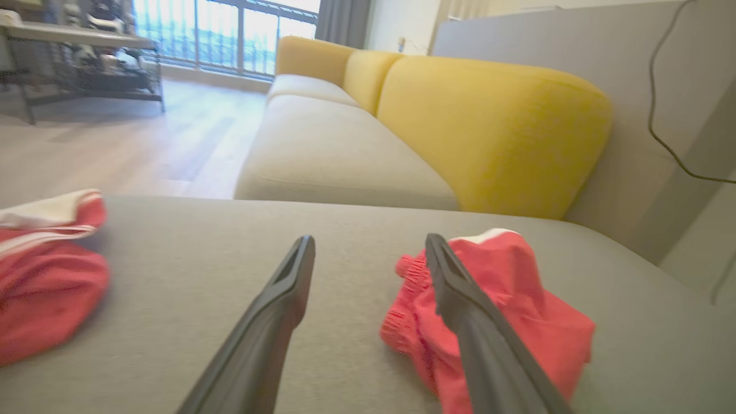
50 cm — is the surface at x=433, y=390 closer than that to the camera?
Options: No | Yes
Yes
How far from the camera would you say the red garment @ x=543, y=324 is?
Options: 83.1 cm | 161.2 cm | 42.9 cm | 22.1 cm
22.1 cm
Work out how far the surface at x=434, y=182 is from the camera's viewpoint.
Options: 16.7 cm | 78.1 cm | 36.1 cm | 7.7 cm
78.1 cm
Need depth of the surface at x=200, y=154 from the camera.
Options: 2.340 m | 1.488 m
1.488 m
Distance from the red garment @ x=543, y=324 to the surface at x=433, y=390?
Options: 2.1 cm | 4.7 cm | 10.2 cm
10.2 cm
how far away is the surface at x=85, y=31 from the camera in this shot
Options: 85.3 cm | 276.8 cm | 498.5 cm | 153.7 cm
153.7 cm
